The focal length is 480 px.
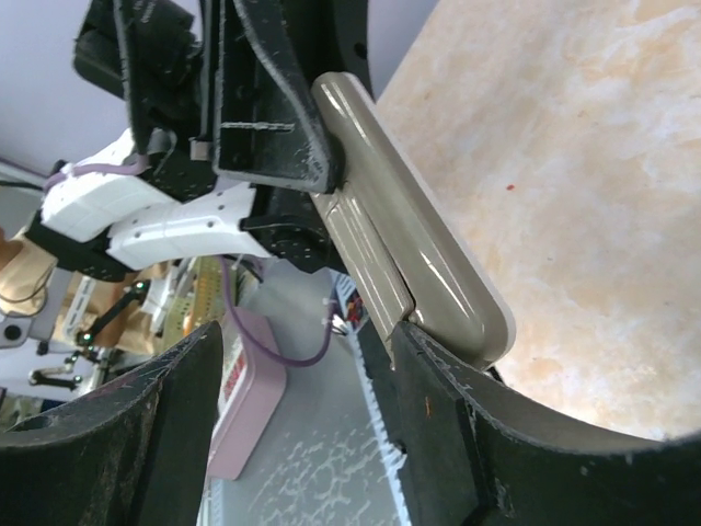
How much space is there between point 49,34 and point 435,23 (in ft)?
1.60

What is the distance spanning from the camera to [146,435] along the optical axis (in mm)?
79

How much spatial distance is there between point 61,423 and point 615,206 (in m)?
0.32

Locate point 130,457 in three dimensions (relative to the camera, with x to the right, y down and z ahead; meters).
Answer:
(-0.035, 0.031, 0.072)

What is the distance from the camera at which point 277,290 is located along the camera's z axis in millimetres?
746

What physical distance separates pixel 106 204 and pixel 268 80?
290 mm

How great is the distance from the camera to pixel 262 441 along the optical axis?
1.995 feet

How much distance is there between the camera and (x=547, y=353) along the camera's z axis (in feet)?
1.01

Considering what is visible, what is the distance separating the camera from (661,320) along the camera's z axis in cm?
25.9

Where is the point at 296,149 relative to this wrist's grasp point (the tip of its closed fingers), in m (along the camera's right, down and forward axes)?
(-0.008, -0.066, 0.036)

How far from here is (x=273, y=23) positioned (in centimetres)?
19.6

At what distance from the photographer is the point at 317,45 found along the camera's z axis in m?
0.23

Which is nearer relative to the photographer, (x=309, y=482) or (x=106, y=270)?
(x=309, y=482)

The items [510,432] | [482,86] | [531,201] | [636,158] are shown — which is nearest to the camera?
[510,432]

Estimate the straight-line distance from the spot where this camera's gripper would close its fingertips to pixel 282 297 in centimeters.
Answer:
58.4

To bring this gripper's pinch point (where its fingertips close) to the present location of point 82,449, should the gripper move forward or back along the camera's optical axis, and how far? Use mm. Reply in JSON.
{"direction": "back", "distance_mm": 91}

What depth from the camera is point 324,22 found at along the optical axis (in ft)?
0.72

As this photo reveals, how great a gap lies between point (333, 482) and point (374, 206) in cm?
36.6

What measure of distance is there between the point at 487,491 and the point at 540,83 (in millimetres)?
397

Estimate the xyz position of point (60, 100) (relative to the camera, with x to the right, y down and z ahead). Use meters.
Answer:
(-0.401, -0.225, 0.627)

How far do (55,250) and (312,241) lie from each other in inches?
11.20

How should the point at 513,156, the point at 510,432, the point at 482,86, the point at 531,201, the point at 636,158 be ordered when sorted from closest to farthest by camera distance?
the point at 510,432 → the point at 636,158 → the point at 531,201 → the point at 513,156 → the point at 482,86

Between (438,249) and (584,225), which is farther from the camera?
(584,225)

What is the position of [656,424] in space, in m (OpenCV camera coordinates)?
(0.153, 0.081, 0.244)

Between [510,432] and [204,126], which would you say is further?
[204,126]

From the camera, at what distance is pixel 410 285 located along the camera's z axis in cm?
14.7

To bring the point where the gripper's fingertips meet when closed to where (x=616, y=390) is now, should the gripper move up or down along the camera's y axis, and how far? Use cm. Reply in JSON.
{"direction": "down", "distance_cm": 4.8}
